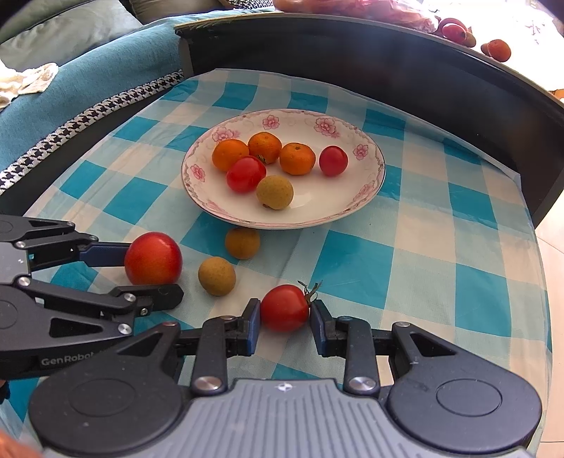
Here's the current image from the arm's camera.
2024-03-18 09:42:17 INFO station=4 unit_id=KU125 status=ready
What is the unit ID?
It's KU125.

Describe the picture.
Black gripper fingers close around a small red tomato on a checked cloth, near a floral plate of small round fruits and a second gripper holding another red one.

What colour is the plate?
The plate is white with a pinkish floral pattern.

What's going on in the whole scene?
Two black grippers are working at a table covered with a checked cloth, each with a round red fruit between its fingers. A patterned plate holds more red, orange and brownish fruits, and two brownish ones lie on the cloth beside it. Behind the table are a dark curved edge and some soft furnishings draped in blue fabric.

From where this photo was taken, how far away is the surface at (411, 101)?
About 27.2cm.

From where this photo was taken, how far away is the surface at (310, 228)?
About 21.5cm.

